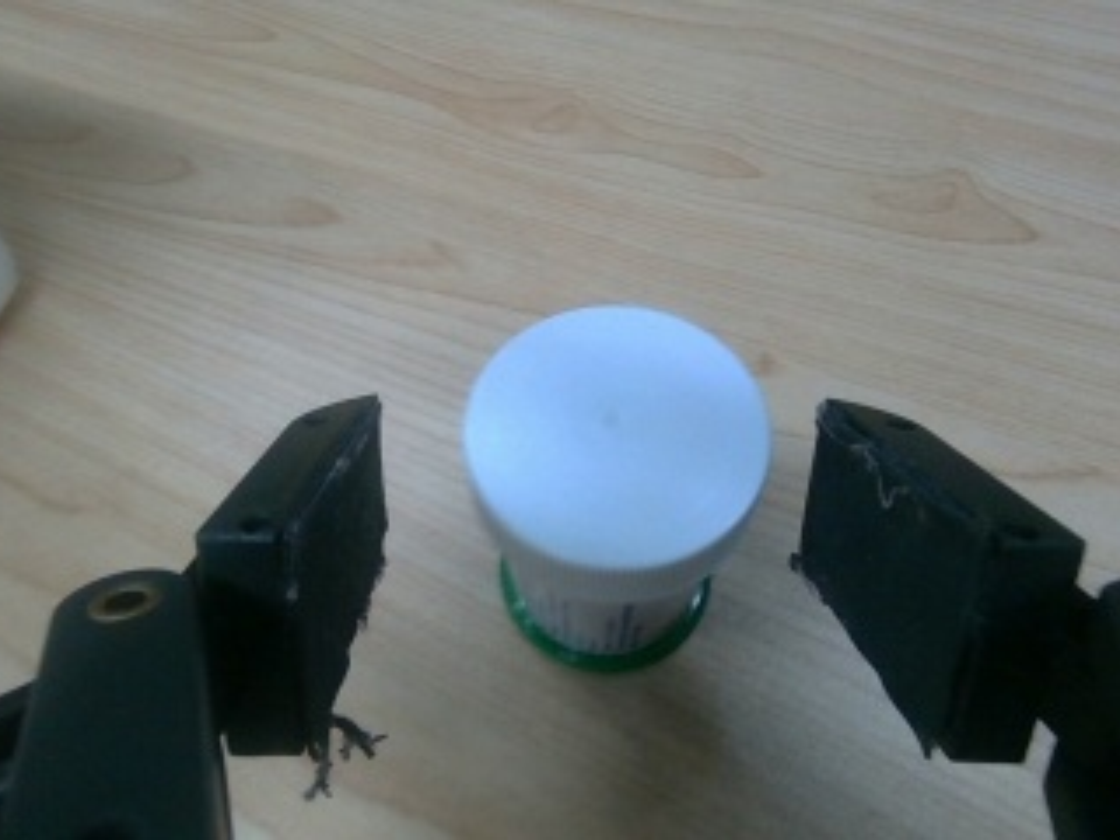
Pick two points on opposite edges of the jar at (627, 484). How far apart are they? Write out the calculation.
Physical span ~ 3.7 cm
Edge pixels: (470, 484), (764, 484)
Apparent span = 764 - 470 = 294 px
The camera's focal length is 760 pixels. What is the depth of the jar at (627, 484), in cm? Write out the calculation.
Depth = focal length * physical span / apparent span = 760 * 3.7 / 294 = 9.6 cm
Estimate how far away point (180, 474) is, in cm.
16.2
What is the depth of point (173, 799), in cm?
4.7
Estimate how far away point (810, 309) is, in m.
0.17
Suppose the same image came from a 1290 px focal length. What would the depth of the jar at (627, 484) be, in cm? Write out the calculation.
Depth = focal length * physical span / apparent span = 1290 * 3.7 / 294 = 16.2 cm
